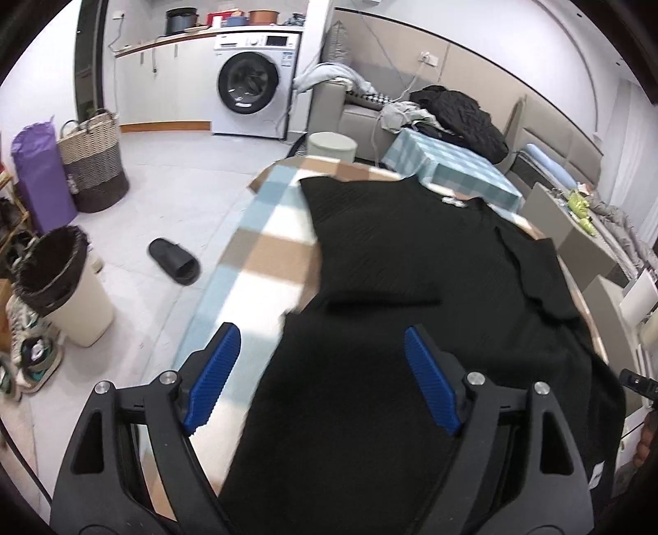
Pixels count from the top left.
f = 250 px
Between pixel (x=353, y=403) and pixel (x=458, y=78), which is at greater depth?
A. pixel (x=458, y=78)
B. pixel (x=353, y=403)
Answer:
A
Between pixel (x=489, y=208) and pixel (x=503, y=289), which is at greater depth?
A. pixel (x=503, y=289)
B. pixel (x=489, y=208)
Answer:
B
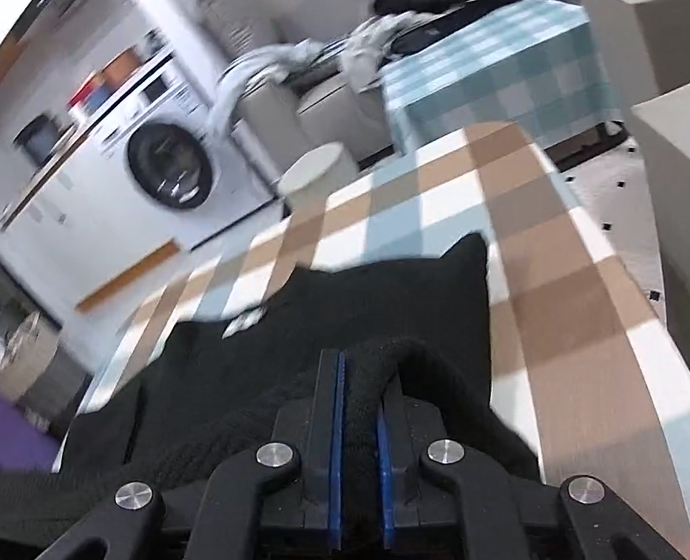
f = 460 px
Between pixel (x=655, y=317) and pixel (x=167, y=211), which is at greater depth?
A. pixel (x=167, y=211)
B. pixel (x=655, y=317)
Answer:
A
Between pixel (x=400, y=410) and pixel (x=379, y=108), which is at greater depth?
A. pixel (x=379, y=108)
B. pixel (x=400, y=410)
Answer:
A
